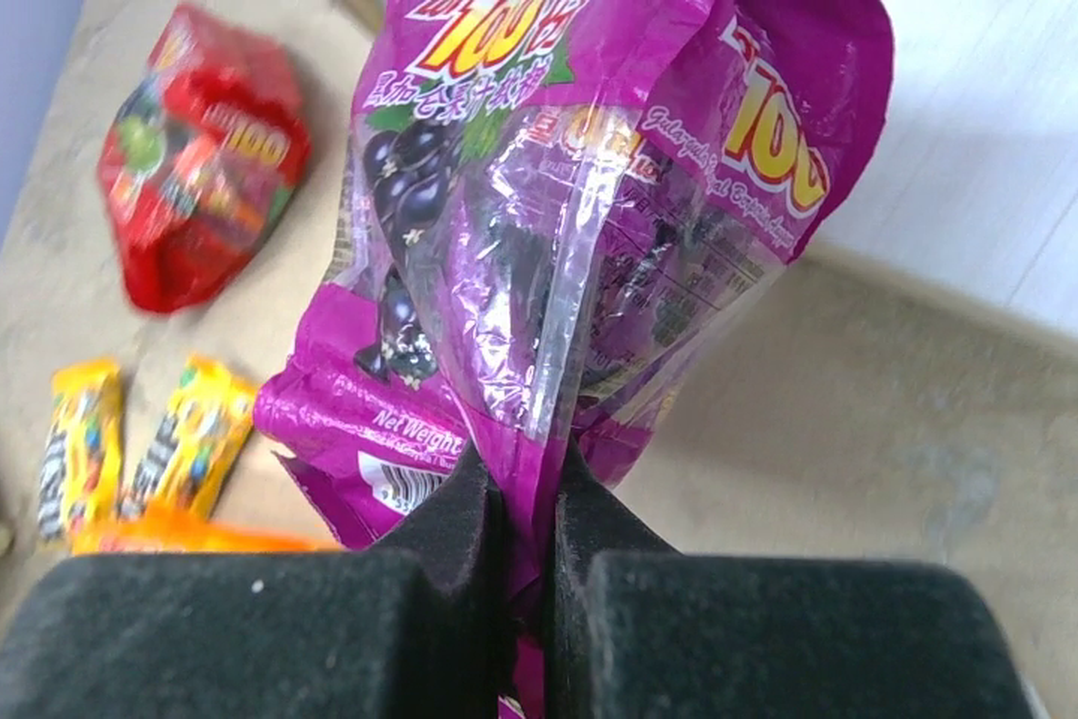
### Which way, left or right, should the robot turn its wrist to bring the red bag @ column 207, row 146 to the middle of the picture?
left

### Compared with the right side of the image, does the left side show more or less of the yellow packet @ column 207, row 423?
more

